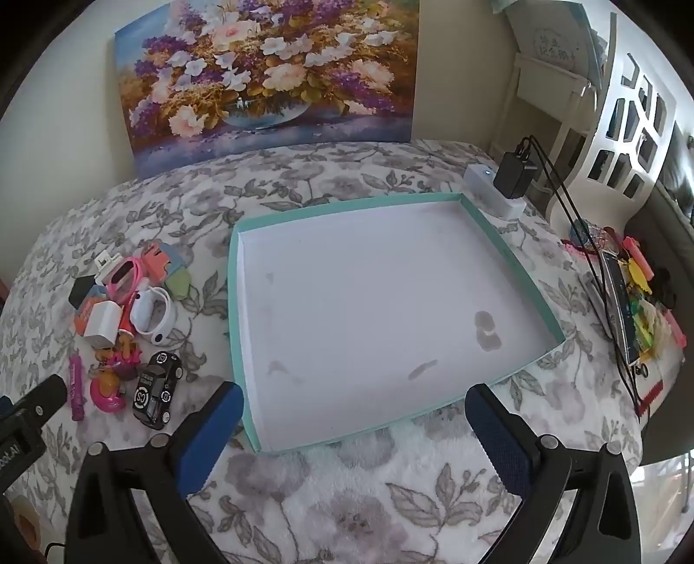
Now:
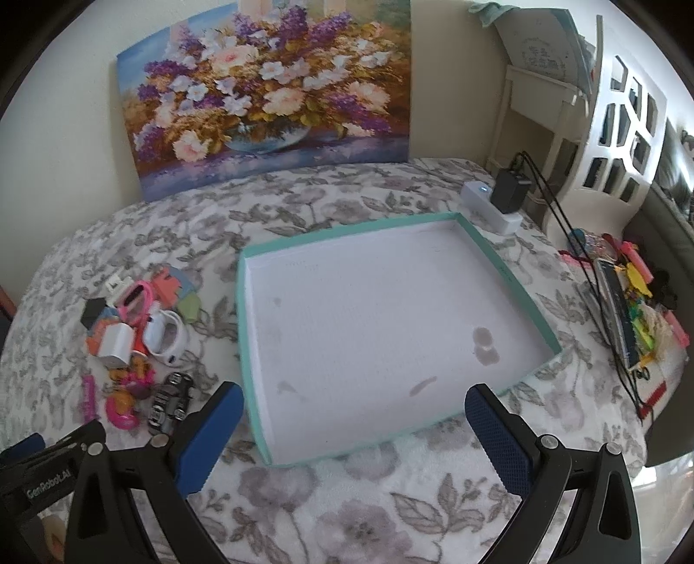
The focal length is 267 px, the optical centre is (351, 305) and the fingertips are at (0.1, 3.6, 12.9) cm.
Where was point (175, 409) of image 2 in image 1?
[162, 392]
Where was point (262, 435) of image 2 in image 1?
[250, 419]
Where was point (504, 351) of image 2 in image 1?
[506, 337]
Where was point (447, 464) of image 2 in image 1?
[446, 453]
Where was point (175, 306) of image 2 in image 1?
[163, 282]
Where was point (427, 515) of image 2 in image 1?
[424, 507]
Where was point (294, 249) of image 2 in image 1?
[290, 224]
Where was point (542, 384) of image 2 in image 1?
[544, 373]
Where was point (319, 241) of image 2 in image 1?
[317, 217]
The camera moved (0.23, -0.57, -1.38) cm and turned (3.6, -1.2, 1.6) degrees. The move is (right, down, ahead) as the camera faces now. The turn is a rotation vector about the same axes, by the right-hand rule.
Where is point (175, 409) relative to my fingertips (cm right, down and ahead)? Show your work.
In image 1: (162, 392)
Lens distortion: too large to triangulate
Estimated depth ≈ 18.9 cm
Right of the camera ≈ -15.8 cm
Down from the camera ≈ 9.4 cm
From the fingertips = (right, down, depth) − fingertips = (-15.8, 9.4, 18.9) − (0.1, 3.6, 12.9) = (-15.9, 5.8, 6.0) cm
Is that point where the fingertips would close? no
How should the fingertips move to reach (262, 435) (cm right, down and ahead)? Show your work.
In image 1: (250, 419)
Lens distortion: too large to triangulate
Estimated depth ≈ 18.6 cm
Right of the camera ≈ -7.1 cm
Down from the camera ≈ 10.3 cm
From the fingertips = (right, down, depth) − fingertips = (-7.1, 10.3, 18.6) − (0.1, 3.6, 12.9) = (-7.2, 6.7, 5.7) cm
Is that point where the fingertips would close? no
